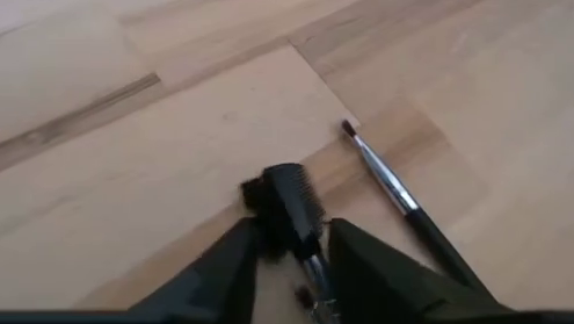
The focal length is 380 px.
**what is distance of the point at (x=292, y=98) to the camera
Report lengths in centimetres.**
12.9 cm

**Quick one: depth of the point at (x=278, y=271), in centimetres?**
10.4 cm

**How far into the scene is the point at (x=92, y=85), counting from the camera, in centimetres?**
11.3 cm

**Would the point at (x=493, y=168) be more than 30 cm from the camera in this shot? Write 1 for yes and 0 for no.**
0

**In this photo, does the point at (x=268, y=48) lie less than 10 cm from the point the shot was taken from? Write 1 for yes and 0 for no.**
0

